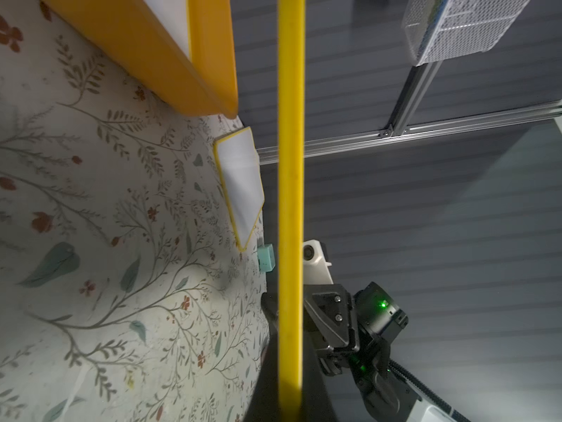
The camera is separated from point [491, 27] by 0.311 metres.
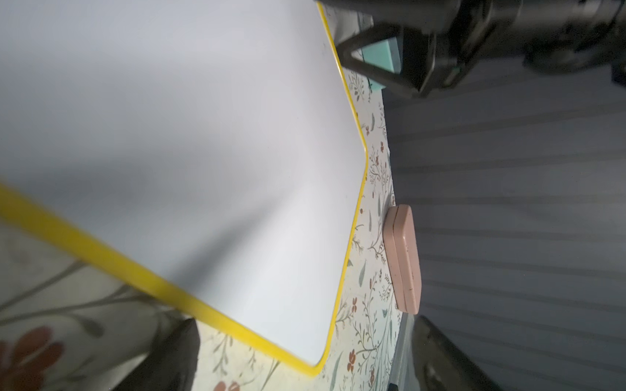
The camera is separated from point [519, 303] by 0.455 metres.
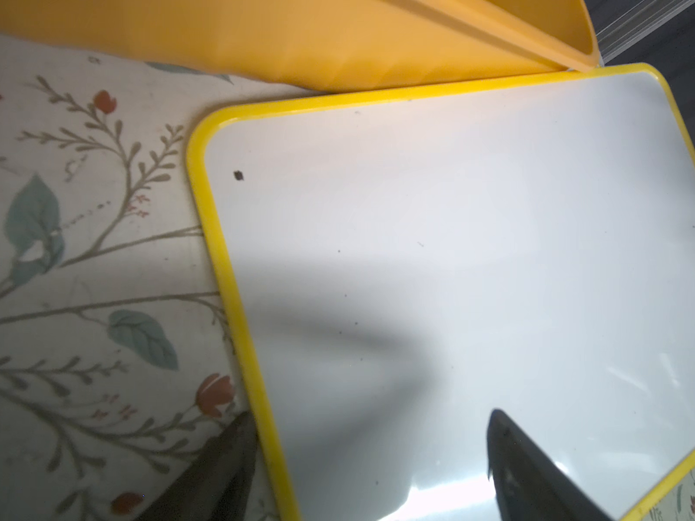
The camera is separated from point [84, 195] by 0.096 metres.
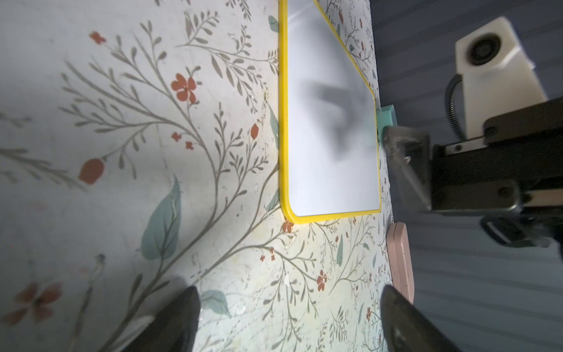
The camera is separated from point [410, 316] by 0.073 metres.
